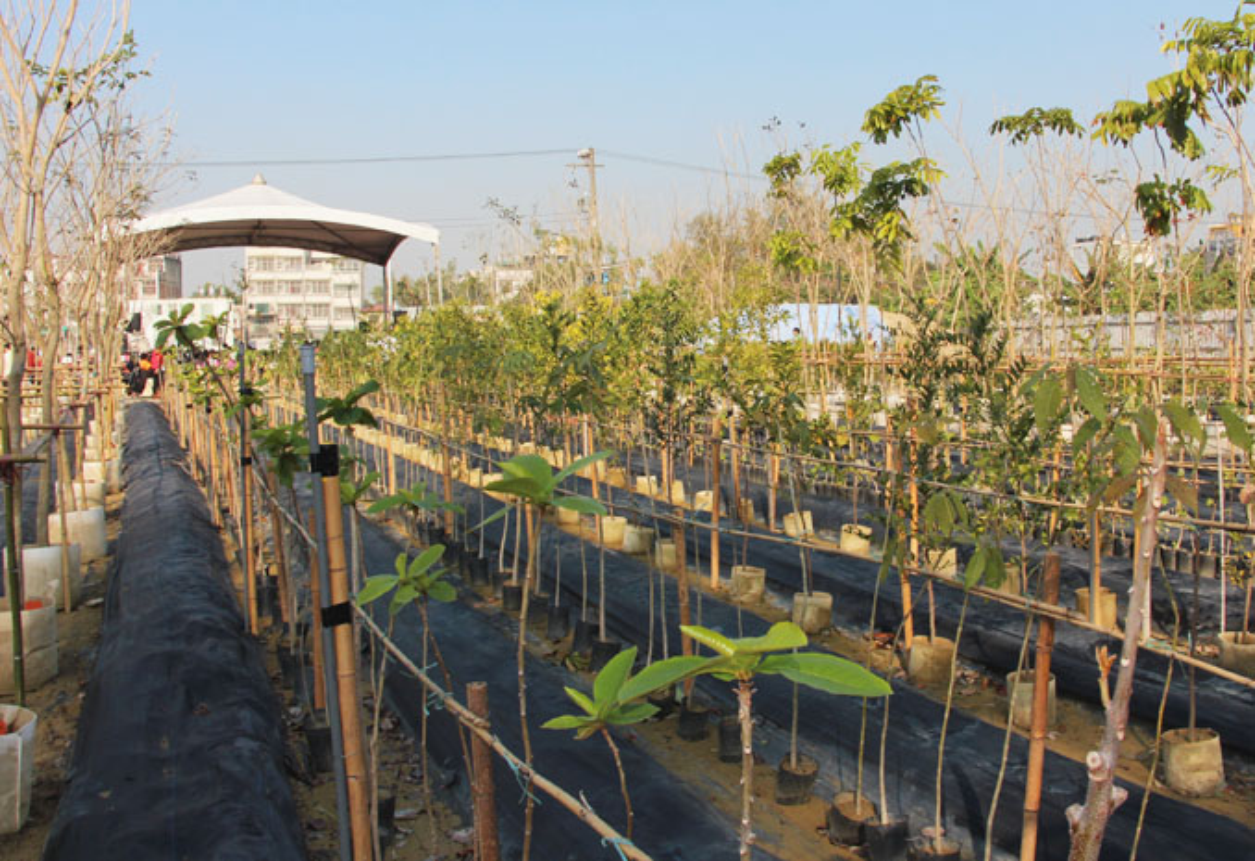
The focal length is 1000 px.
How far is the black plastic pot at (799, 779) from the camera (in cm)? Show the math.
Endpoints: (800, 753), (800, 804)
True span ≈ 22.6 cm
Apparent span = 804 - 753 = 51 px
Depth = focal length * true span / apparent span = 1000 * 22.6 / 51 = 443.1 cm
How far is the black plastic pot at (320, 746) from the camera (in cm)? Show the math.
Endpoints: (315, 717), (324, 773)
True span ≈ 26.5 cm
Apparent span = sqrt((324 - 315)^2 + (773 - 717)^2) = 57 px
Depth = focal length * true span / apparent span = 1000 * 26.5 / 57 = 464.9 cm
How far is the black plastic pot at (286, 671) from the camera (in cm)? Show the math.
Endpoints: (285, 646), (295, 691)
True span ≈ 27.0 cm
Apparent span = sqrt((295 - 285)^2 + (691 - 646)^2) = 46 px
Depth = focal length * true span / apparent span = 1000 * 27.0 / 46 = 587.0 cm
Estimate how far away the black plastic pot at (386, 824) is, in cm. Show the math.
Endpoints: (385, 793), (384, 855)
True span ≈ 25.2 cm
Apparent span = sqrt((385 - 384)^2 + (855 - 793)^2) = 62 px
Depth = focal length * true span / apparent span = 1000 * 25.2 / 62 = 406.5 cm
